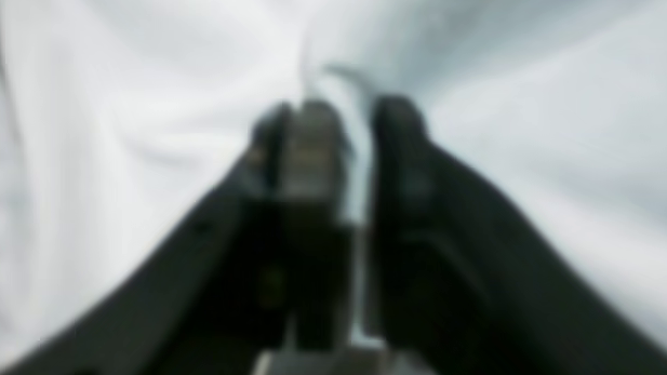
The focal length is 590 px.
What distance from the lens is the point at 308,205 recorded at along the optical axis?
91 millimetres

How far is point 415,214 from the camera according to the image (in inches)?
3.48

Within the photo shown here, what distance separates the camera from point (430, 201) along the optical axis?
88mm

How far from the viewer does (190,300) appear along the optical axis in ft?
0.231

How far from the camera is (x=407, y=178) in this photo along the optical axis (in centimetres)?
9.0

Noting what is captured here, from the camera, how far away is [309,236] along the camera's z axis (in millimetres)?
93
